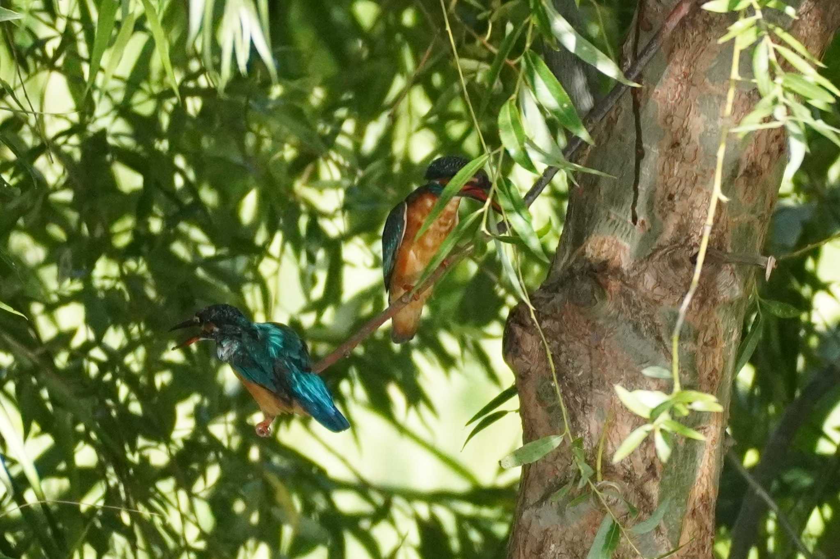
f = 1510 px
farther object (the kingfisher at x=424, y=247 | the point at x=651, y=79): kingfisher at x=424, y=247
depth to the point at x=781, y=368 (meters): 1.3
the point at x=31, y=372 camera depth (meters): 1.2
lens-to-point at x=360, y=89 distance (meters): 1.4
